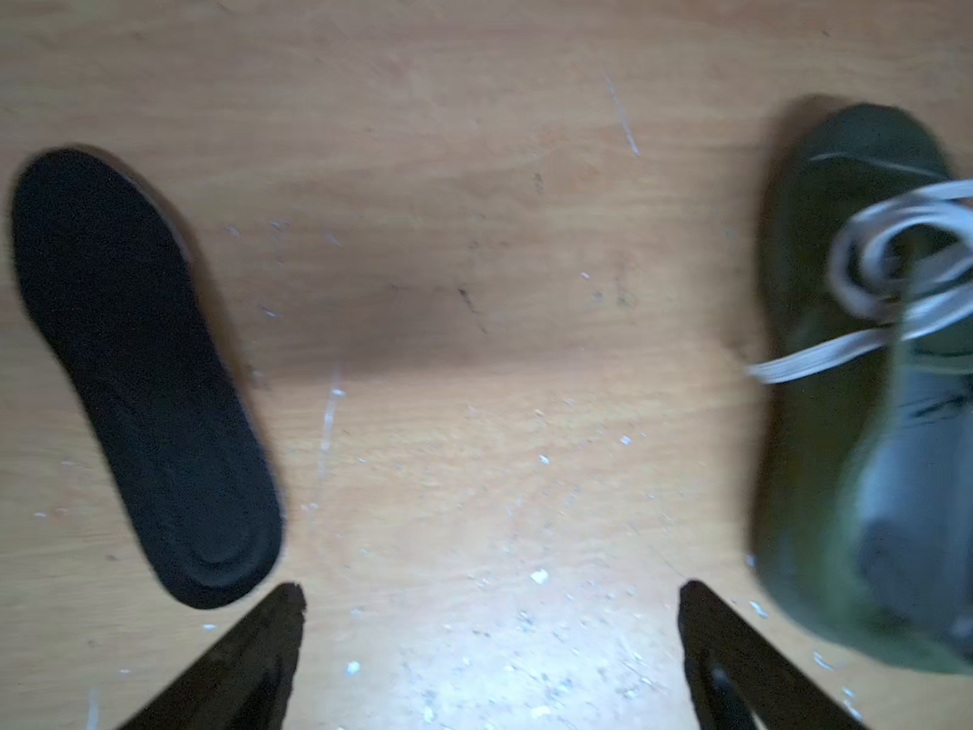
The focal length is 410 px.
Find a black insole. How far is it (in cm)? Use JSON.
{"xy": [136, 380], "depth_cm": 20.6}
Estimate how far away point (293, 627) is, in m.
0.092
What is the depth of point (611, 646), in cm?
21.5
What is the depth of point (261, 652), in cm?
7.8
